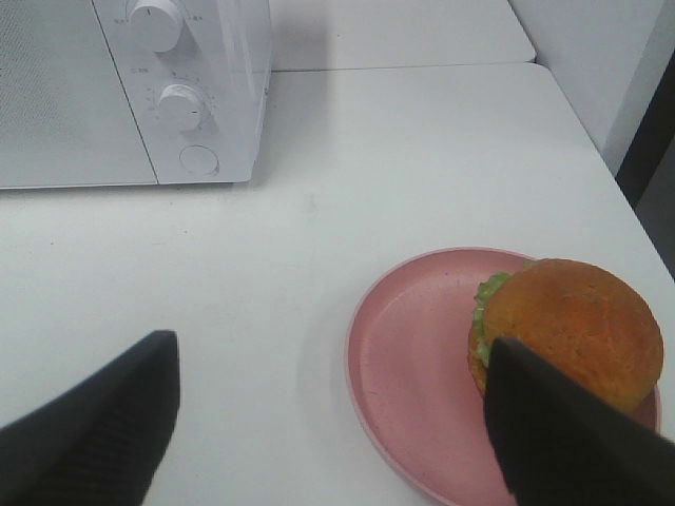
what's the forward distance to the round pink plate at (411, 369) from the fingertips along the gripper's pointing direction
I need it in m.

Roughly 0.23 m ahead of the tips.

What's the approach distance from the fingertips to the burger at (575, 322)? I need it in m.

0.16 m ahead.

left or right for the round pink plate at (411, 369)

From what I can see, right.

